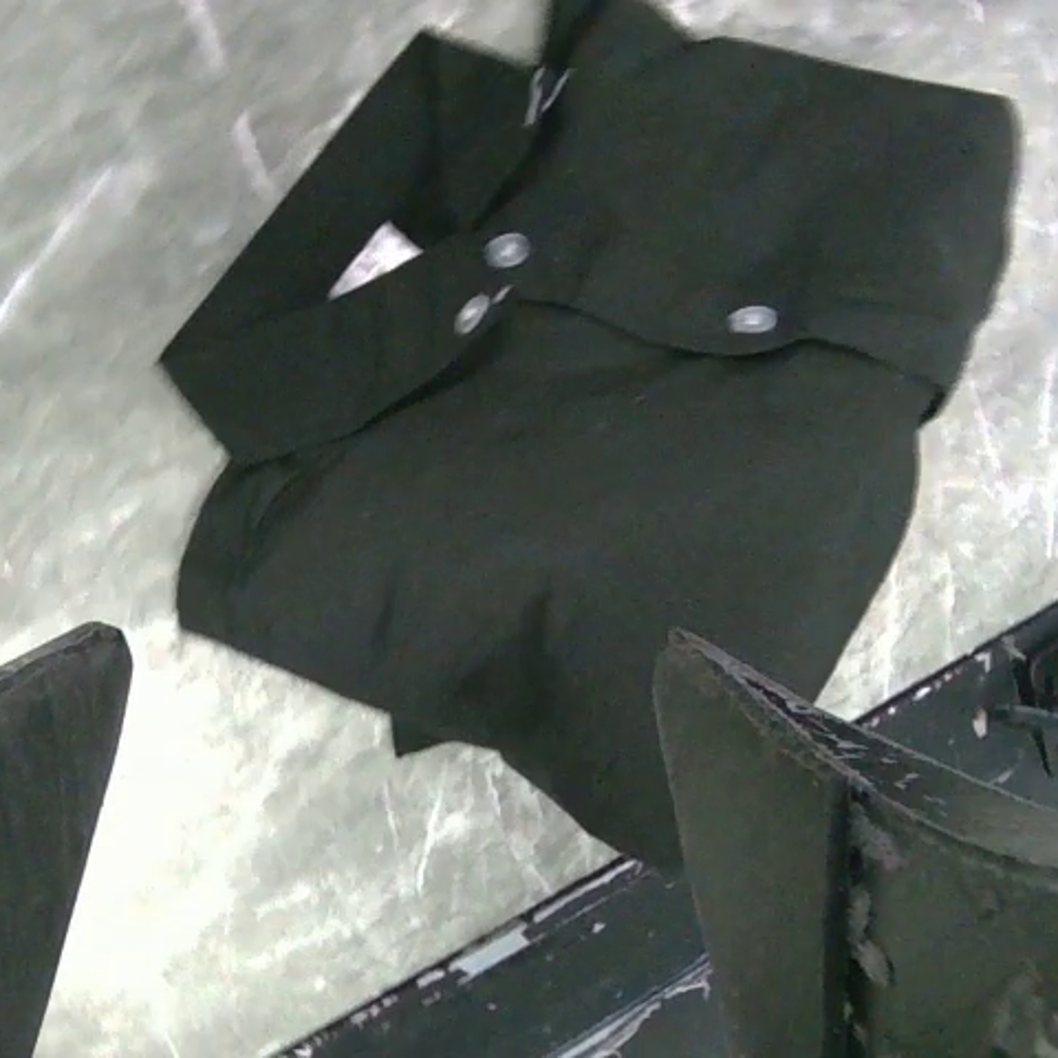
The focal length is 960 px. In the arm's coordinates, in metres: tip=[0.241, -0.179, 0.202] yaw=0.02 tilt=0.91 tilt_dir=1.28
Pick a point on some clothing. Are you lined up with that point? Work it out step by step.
Clothing: pixel (567, 439)
Where the gripper would land, going straight down: (215, 566)
Offset right in the image ≈ 0.113 m
Offset up in the image ≈ 0.043 m
Image right, in the arm's axes = (cos(yaw), sin(yaw)) = (cos(0.02), sin(0.02)) = (1.000, 0.020)
Image up, in the arm's axes = (-sin(yaw), cos(yaw)) = (-0.020, 1.000)
Move = offset right * image right + offset up * image up = 0.113 * (1.000, 0.020) + 0.043 * (-0.020, 1.000) = (0.112, 0.045) m
Goal = tip + move = (0.241, -0.179) + (0.112, 0.045) = (0.353, -0.134) m
Length of the move = sqrt(0.112^2 + 0.045^2) = 0.121 m
Lined up (within 0.02 m)? 0.121 >= 0.02, so no
